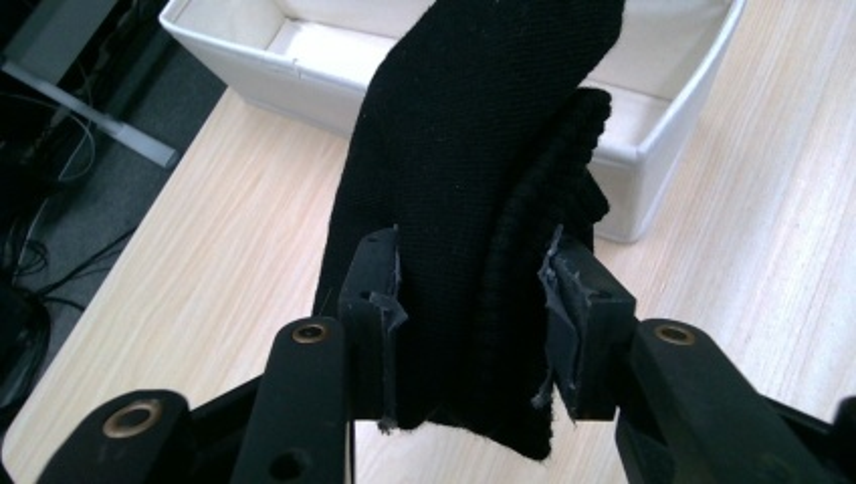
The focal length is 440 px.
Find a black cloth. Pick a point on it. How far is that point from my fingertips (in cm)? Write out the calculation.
Where the fingertips would meet: pixel (465, 271), depth ≈ 11.4 cm
Black cloth: pixel (479, 128), depth ≈ 8.5 cm
Forward = object depth - fingertip depth = 8.5 - 11.4 = -2.9 cm
Right of the fingertips ≈ 0.0 cm
Down from the fingertips ≈ -3.0 cm
Total distance = √(forward² + right² + down²) = √((-2.9)² + 0.0² + (-3.0)²) = 4.2 cm
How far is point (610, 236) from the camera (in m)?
0.271
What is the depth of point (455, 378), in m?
0.093
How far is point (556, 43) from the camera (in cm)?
8.1
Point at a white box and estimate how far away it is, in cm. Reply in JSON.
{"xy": [307, 77], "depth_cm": 28.6}
